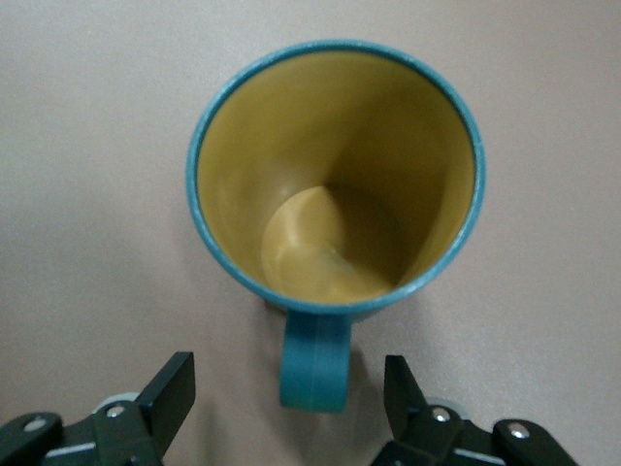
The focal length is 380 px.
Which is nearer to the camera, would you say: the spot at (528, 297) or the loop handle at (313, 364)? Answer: The loop handle at (313, 364)
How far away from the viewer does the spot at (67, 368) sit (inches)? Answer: ~7.0 inches
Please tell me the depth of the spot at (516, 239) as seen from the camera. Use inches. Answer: ~7.5 inches
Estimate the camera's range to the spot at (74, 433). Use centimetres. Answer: ~10.5 centimetres
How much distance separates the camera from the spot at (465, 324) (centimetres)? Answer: ~17.9 centimetres
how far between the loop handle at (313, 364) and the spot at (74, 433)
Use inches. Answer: ~2.8 inches
